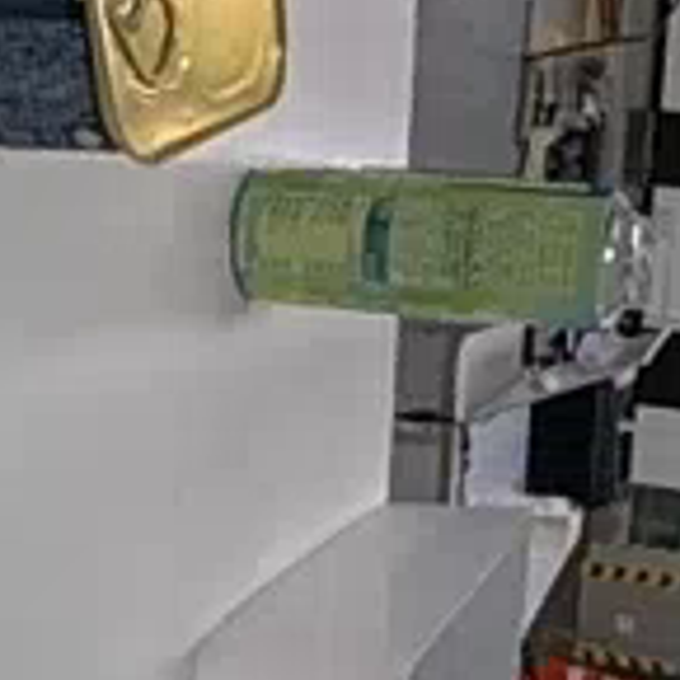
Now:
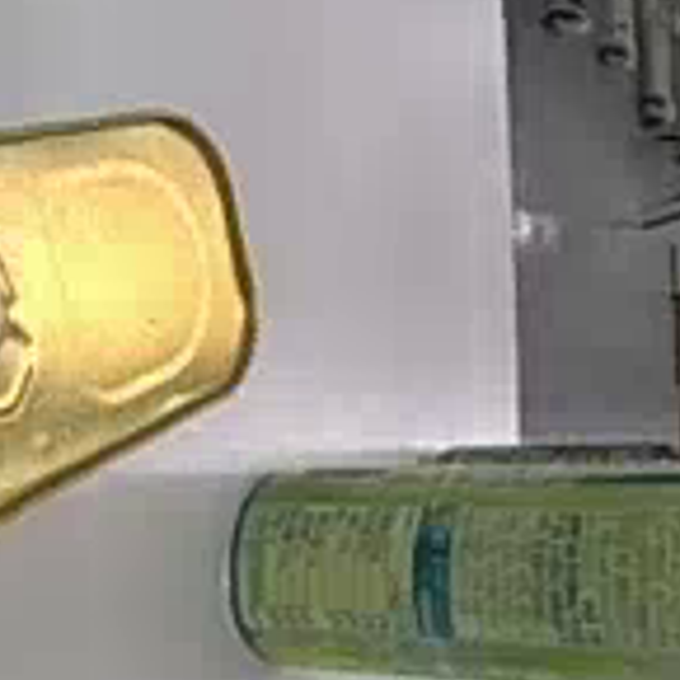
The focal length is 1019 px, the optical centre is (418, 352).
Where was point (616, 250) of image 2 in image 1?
[476, 3]
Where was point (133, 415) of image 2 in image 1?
[225, 108]
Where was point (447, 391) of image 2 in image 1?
[362, 124]
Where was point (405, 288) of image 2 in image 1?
[341, 38]
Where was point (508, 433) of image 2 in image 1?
[400, 163]
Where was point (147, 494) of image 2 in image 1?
[187, 172]
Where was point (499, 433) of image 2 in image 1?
[394, 162]
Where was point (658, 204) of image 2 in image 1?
out of view
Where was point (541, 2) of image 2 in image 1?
out of view
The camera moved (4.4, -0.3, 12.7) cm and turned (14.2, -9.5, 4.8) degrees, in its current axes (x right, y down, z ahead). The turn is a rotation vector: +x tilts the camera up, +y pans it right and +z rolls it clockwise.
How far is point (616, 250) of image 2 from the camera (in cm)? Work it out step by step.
Same point in image 1: (476, 3)
Lens distortion: small
Without the rotation = (476, 3) rotated by (-14.2, 9.5, -4.8) degrees = (623, 254)
Shift in x = 623 − 616 = 7 px, too small to triangulate
Depth ≈ 386.5 cm
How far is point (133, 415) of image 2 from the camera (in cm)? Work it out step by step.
Same point in image 1: (225, 108)
Lens distortion: small
Without the rotation = (225, 108) rotated by (-14.2, 9.5, -4.8) degrees = (391, 377)
Shift in x = 391 − 133 = 258 px
Pixels from centre = 391 − 418 = -27 px
Depth = (focal length × move right − pixels from centre × move ahead) / shift = (1019 × 4.4 − (-27) × 12.7) / 258 = (4483.6 − (-342.9)) / 258 = 4826.5 / 258 = 18.7 cm
